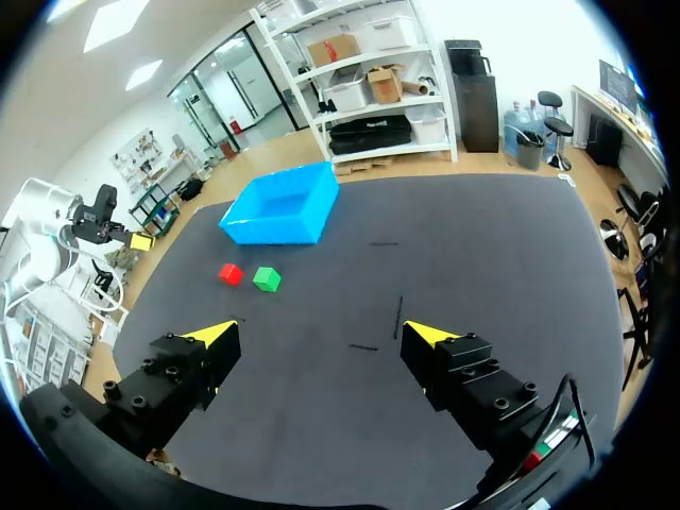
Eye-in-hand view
Operator: I want to know how far the spot at pixel <228, 71> is from the camera. No need to be exact.
Robot: ~2.7m
Operator: Taking 2.7m as the threshold, is the spot at pixel <429, 99> beyond it from the camera?
Robot: Nope
Operator: How much is the distance from the spot at pixel <326, 103> to the spot at pixel <303, 317>? No need to be exact.
Robot: ~1.9m
Operator: What distance is the spot at pixel <379, 422> from the camera at? No need to be exact.
Robot: ~0.2m
Operator: Is the camera closer to the spot at pixel <324, 54> than to the spot at pixel <303, 317>?
Robot: Nope
Operator: farther from camera: the spot at pixel <273, 428> than the spot at pixel <326, 103>?
Robot: Nope
Operator: If you stretched a string from the spot at pixel <324, 54> straight to the spot at pixel <379, 422>, how long would it be? No need to be exact.
Robot: ~1.9m
